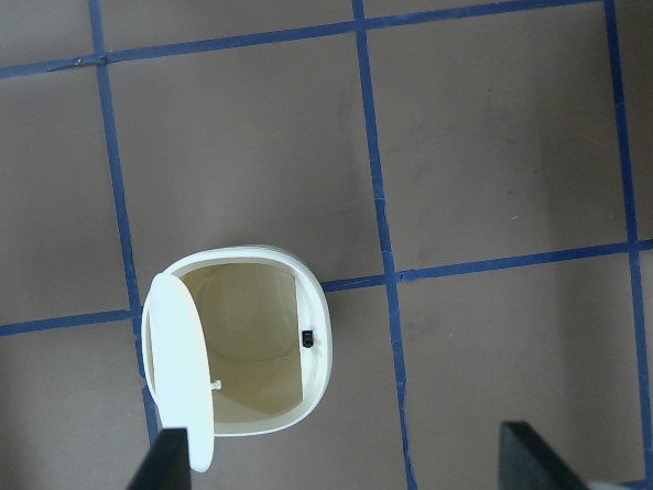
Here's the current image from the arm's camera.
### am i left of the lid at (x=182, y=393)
No

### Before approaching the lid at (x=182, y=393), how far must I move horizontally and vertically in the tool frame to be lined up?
9.6 cm left; 5.7 cm down

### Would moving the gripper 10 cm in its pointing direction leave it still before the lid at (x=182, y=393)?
Yes

